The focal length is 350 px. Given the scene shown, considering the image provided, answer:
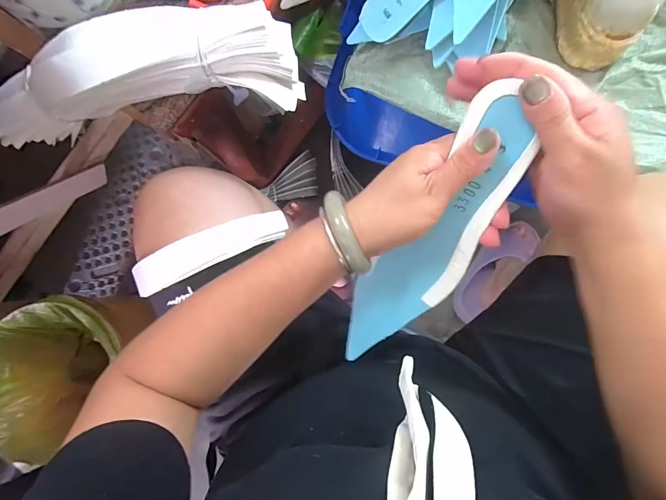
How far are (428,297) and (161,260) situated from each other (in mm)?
296

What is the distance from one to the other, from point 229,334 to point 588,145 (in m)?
0.276

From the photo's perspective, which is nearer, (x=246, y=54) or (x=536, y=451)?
(x=536, y=451)

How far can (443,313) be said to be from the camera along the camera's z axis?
842 mm

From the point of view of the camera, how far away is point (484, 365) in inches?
15.62

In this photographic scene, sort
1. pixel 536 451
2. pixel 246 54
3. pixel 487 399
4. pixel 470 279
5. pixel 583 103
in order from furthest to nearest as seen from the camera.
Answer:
pixel 470 279
pixel 246 54
pixel 487 399
pixel 536 451
pixel 583 103

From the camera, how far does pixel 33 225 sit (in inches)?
27.45

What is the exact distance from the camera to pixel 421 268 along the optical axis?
1.009 ft

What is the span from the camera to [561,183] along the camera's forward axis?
22.3 cm

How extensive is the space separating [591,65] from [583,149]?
0.328 m

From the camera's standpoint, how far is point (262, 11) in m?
0.345

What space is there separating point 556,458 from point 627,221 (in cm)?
20.2

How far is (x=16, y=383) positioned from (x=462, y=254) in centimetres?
86.6

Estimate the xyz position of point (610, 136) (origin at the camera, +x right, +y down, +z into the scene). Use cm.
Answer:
(16.5, -6.8, 20.1)

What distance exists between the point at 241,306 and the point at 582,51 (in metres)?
0.499

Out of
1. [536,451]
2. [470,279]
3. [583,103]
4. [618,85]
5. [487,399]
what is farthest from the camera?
[470,279]

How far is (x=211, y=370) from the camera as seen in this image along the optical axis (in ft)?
0.931

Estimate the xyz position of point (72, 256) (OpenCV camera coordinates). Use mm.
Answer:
(-653, 12, 871)

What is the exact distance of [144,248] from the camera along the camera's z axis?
42.3 cm

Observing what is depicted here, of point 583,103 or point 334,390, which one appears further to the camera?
point 334,390

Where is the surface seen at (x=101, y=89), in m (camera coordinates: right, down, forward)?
(-0.243, -0.169, 0.353)

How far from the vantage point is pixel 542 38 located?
17.09 inches

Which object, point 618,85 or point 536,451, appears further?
point 618,85
